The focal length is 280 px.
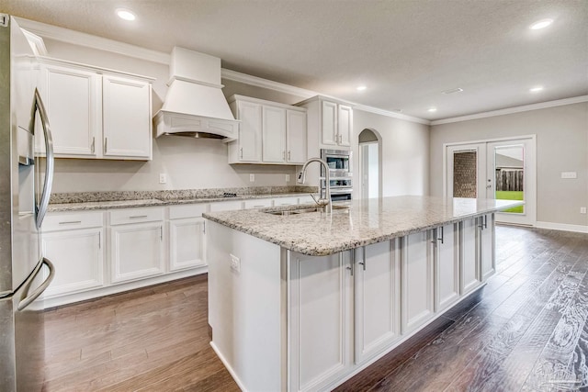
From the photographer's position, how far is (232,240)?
1569mm

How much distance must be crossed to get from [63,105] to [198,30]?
4.96ft

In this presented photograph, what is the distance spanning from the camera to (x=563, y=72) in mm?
4090

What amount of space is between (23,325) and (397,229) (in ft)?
5.29

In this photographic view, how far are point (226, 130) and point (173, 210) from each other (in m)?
1.21

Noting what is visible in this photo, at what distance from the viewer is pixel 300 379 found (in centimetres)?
128

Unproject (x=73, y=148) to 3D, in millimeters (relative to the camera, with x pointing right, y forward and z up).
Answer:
(-2178, 2727, 473)

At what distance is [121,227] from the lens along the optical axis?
2.71 meters

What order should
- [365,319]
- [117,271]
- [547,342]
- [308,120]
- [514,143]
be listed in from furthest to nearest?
[514,143] → [308,120] → [117,271] → [547,342] → [365,319]

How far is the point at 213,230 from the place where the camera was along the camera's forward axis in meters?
1.81

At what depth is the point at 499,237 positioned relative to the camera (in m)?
4.95

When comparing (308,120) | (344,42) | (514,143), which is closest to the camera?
(344,42)

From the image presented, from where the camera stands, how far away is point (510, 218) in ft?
20.5

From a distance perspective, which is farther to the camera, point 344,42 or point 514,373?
point 344,42

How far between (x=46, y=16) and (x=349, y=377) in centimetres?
396

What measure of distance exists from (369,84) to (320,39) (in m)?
1.74

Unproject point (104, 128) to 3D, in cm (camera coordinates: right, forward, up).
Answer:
(-197, 287, 70)

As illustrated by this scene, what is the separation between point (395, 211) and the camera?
80.0 inches

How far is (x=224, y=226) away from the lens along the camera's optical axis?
65.4 inches

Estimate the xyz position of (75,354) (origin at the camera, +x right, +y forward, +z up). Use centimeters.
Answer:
(-142, 180, -104)

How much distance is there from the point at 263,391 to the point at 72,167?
304 cm

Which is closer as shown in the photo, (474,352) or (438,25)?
(474,352)

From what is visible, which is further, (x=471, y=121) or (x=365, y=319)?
(x=471, y=121)
